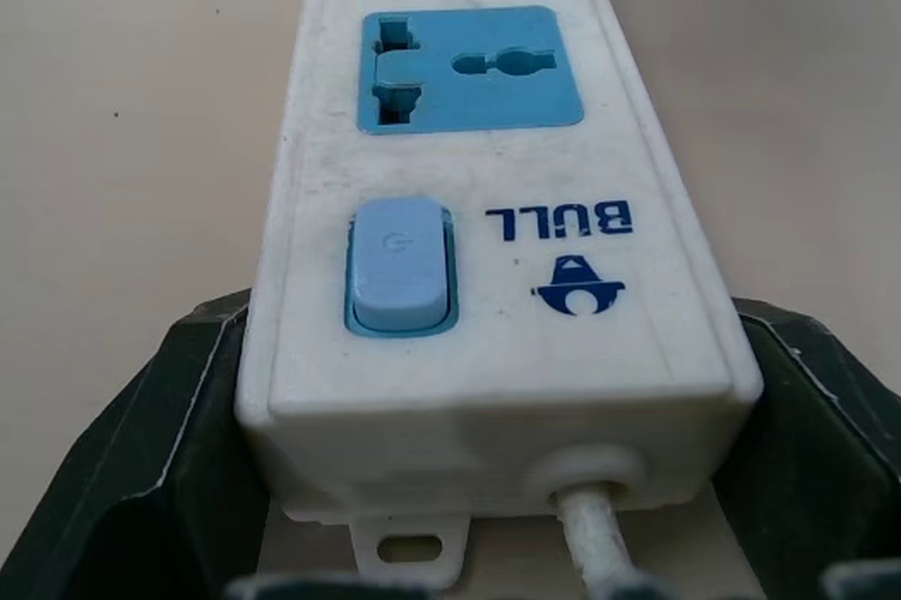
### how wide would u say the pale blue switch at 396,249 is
Approximately 0.4 inches.

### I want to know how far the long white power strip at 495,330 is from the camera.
That's 2.8 inches.

